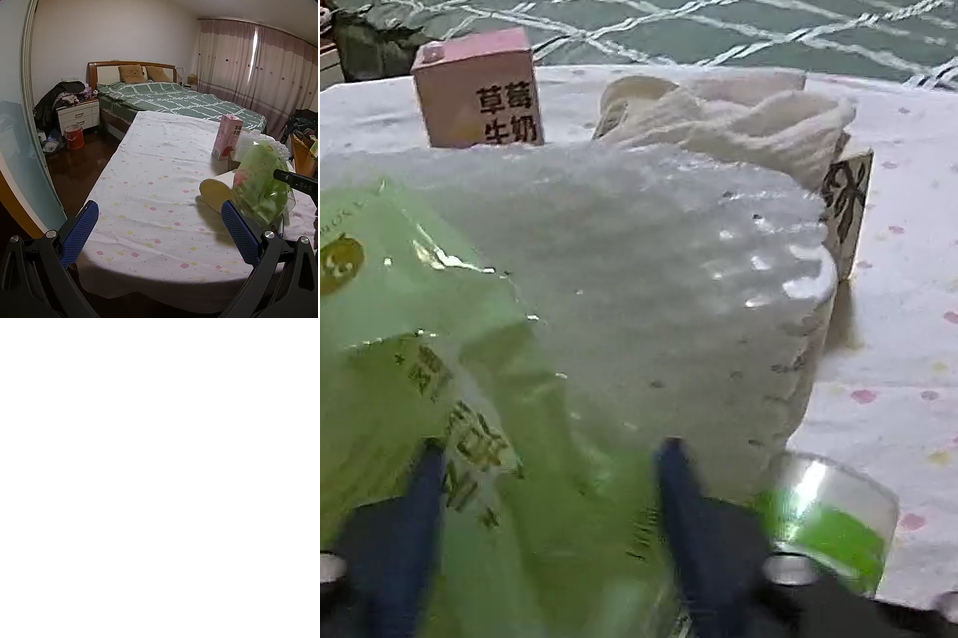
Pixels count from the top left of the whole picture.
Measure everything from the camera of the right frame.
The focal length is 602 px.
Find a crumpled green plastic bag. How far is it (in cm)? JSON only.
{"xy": [380, 450], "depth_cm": 9.5}
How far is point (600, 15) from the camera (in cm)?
135.0
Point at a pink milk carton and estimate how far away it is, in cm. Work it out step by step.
Position in the image: (479, 102)
Endpoints: (416, 100), (536, 84)
Size in pixels = sqrt((536 - 416)^2 + (100 - 84)^2) = 121 px
Physical size: about 5.1 cm
Distance = focal length * physical size / size in pixels = 602 * 5.1 / 121 = 25.4 cm
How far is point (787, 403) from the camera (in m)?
0.124
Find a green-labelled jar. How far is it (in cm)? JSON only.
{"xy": [829, 529], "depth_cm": 13.9}
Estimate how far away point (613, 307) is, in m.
0.126
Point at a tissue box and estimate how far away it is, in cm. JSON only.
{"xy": [847, 203], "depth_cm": 24.7}
